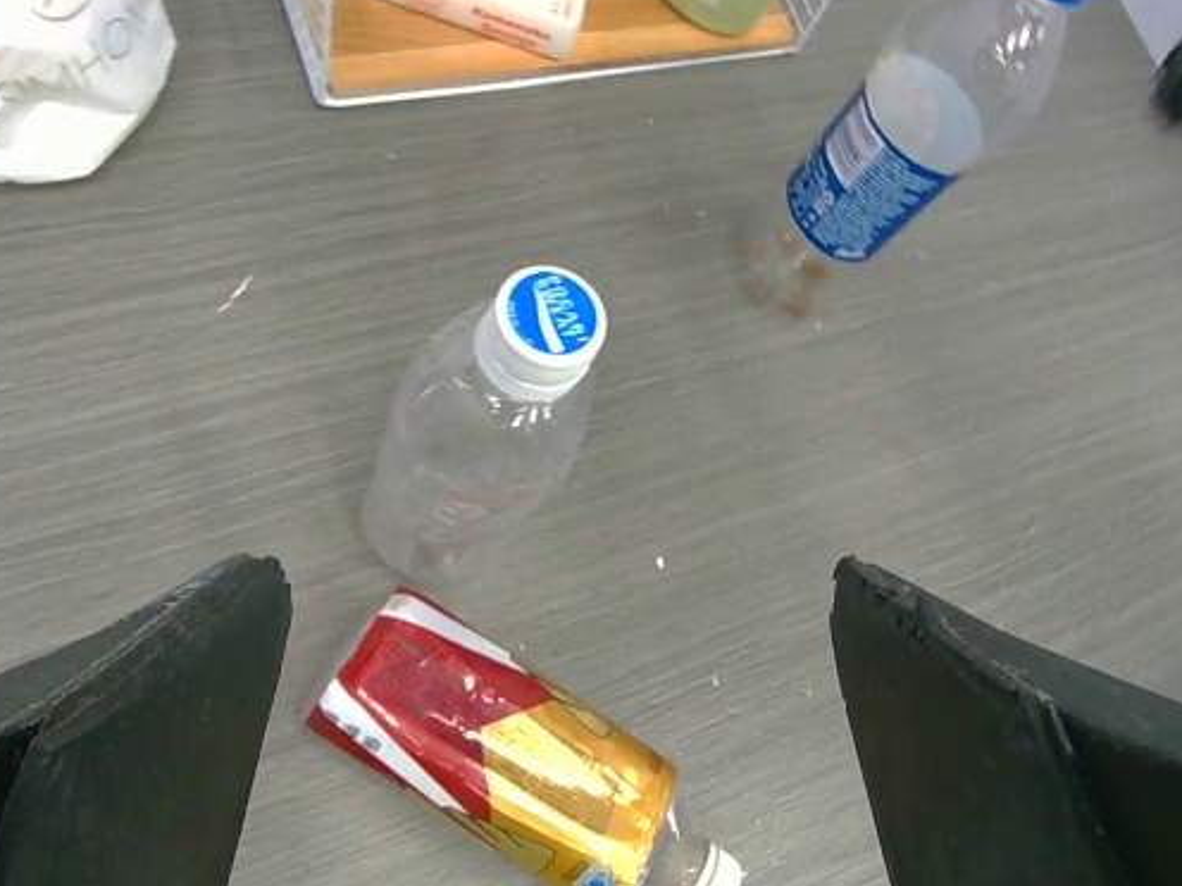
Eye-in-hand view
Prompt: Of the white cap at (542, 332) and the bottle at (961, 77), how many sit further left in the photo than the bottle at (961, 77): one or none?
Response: one

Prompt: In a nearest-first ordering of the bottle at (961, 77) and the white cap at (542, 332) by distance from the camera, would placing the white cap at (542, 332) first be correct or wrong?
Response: correct

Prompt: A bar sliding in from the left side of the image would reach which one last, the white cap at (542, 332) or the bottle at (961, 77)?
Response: the bottle

